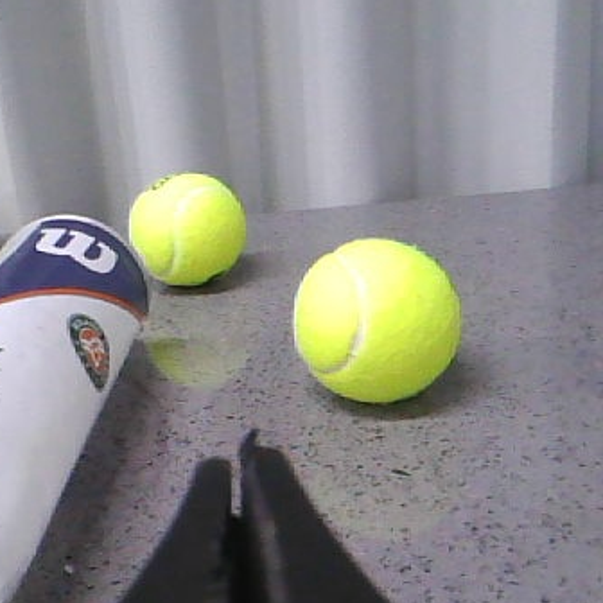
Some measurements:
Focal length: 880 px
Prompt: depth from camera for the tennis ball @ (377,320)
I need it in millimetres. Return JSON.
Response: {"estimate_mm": 330}

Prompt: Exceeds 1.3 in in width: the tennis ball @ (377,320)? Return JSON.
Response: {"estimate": true}

